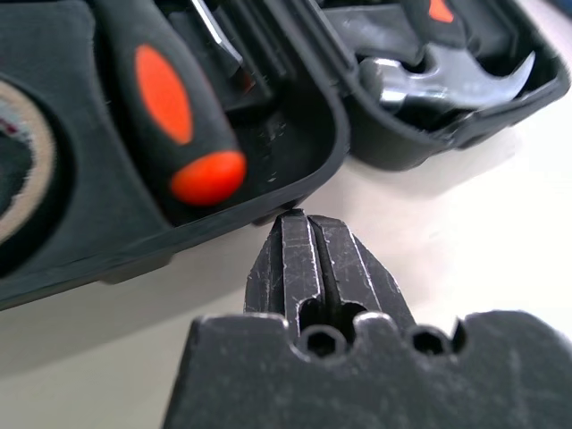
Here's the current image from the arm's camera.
Question: depth check: pixel (61, 81) vs the hammer at (446, 85), which is farther
(Use n/a if it's out of view.)
Answer: the hammer at (446, 85)

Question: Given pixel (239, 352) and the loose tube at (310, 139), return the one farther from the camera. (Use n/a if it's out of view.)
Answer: n/a

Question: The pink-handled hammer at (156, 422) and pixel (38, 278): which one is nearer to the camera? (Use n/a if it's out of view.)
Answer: n/a

